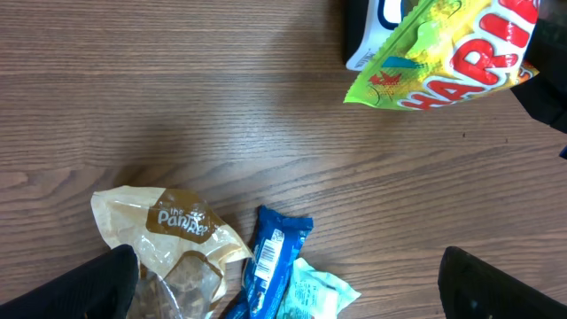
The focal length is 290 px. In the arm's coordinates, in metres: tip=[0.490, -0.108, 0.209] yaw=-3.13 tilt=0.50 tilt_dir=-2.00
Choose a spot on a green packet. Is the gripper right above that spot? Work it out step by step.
Green packet: at (320, 295)
Spot straight below the gripper: (238, 190)
Error right in the picture ≈ 0.078 m
Error up in the picture ≈ -0.101 m
Picture right, in the arm's axes = (cos(yaw), sin(yaw)) = (cos(-3.13), sin(-3.13)) = (-1.000, -0.012)
Picture up, in the arm's axes = (-sin(yaw), cos(yaw)) = (0.012, -1.000)
Move = error right * picture right + error up * picture up = 0.078 * (-1.000, -0.012) + (-0.101) * (0.012, -1.000) = (-0.079, 0.100) m
New position = tip + move = (0.490, -0.108) + (-0.079, 0.100) = (0.411, -0.008) m
Distance to move = sqrt((-0.079)^2 + 0.100^2) = 0.127 m
Lined up (within 0.02 m)? 0.127 >= 0.02, so no
